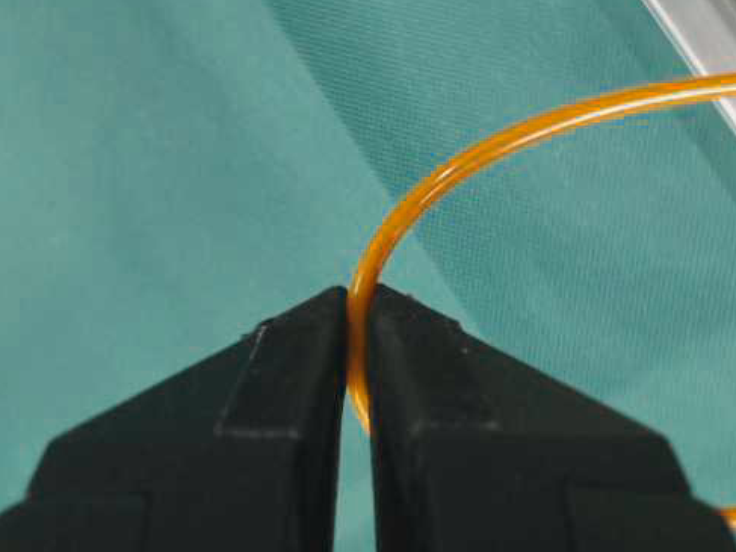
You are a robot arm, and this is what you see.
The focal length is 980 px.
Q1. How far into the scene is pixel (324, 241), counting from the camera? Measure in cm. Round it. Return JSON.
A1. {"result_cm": 29}

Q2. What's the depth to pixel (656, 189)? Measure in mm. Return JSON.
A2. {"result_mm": 241}

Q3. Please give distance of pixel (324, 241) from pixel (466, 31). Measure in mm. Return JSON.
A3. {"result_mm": 72}

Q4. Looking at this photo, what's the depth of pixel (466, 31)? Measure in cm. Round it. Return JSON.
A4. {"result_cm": 26}

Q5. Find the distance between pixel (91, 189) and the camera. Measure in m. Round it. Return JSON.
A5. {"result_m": 0.31}

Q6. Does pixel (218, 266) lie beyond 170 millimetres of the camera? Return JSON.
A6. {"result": true}

